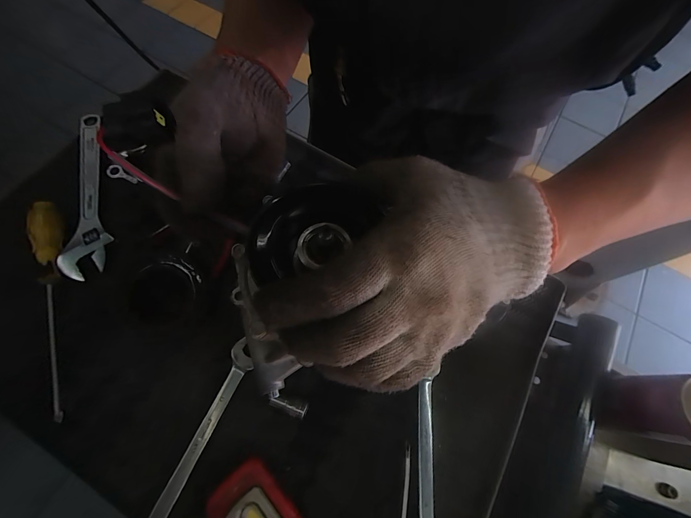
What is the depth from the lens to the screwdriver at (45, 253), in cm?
32.7
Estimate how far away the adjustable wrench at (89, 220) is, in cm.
39.1
